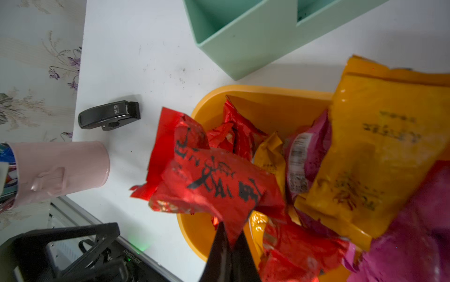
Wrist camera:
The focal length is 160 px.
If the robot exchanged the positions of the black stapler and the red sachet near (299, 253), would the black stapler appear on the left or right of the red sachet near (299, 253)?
right

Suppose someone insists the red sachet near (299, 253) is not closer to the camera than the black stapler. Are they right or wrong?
wrong

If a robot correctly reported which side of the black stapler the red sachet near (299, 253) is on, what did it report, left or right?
right

